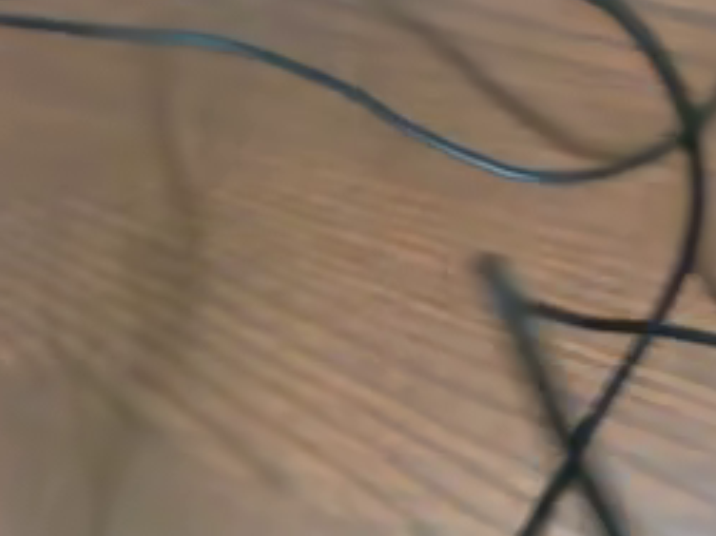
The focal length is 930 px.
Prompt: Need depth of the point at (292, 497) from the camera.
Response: approx. 0.382 metres

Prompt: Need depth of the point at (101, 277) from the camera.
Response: approx. 0.481 metres

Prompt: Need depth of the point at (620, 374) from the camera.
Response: approx. 0.304 metres

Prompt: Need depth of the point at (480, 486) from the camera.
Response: approx. 0.330 metres

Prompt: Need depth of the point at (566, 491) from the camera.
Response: approx. 0.309 metres

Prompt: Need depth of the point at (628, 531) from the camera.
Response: approx. 0.292 metres

